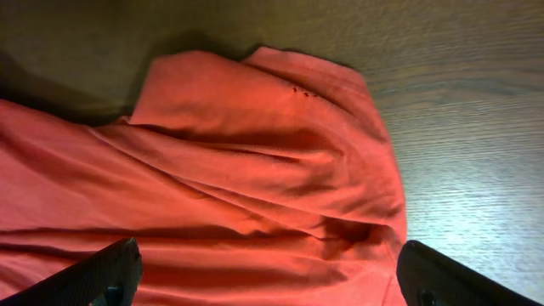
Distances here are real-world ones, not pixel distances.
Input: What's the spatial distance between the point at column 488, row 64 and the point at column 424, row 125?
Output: Estimated: 5.4 centimetres.
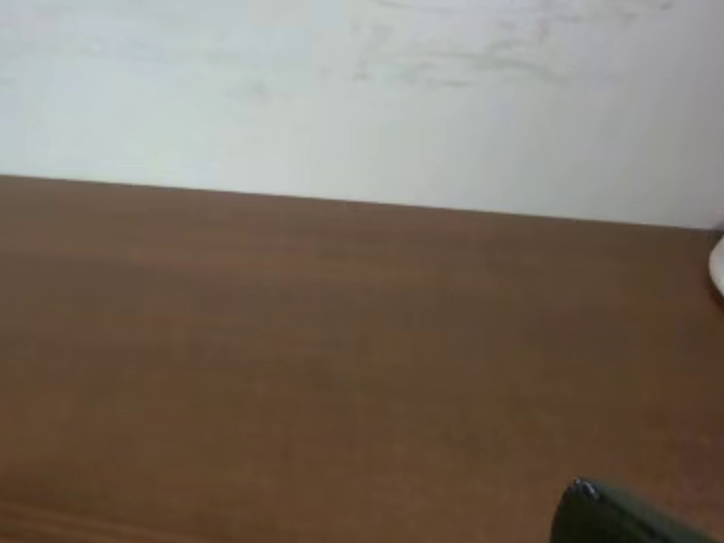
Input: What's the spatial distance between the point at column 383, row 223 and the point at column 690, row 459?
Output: Estimated: 29.4 centimetres.
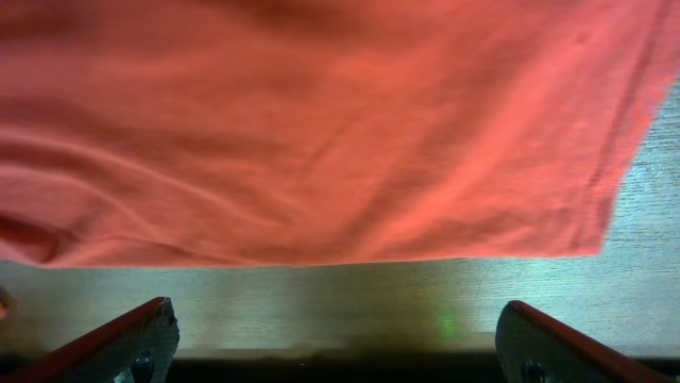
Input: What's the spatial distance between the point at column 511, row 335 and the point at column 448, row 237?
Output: Estimated: 11.3 centimetres.
